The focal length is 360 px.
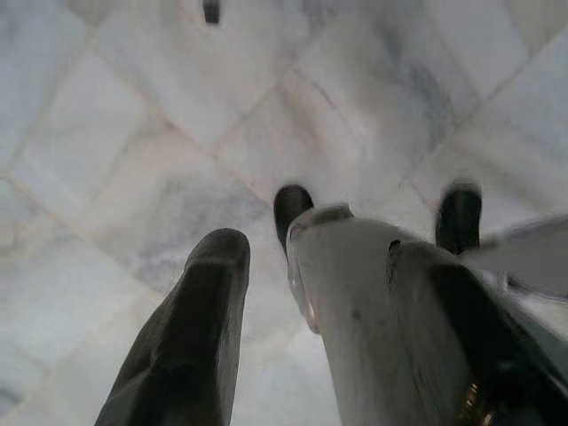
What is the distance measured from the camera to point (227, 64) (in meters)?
0.59

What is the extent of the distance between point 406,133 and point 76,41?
1.880ft

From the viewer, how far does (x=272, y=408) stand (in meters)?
0.67

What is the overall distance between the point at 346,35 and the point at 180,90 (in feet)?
0.96

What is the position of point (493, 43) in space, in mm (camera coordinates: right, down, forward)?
(356, -295, 610)

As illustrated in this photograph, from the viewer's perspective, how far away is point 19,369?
64.4cm

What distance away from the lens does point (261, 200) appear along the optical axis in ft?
2.04

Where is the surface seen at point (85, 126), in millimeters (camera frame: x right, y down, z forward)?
(-339, -149, 600)

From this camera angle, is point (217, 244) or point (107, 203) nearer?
point (217, 244)

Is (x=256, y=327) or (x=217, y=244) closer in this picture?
(x=217, y=244)

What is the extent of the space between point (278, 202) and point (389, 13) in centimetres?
36.9

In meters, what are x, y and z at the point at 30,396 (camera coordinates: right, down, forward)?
(-0.467, 0.331, 0.652)

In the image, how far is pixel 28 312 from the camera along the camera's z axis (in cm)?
63.3

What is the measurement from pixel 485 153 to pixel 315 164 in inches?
12.02

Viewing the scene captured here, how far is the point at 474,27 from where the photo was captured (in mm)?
605

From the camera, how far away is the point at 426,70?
0.61 meters

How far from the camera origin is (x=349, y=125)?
2.019ft

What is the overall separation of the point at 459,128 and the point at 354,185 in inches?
8.24

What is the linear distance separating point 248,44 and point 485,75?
412mm

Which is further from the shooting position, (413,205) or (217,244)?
(413,205)

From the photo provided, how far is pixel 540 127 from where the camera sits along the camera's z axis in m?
0.63
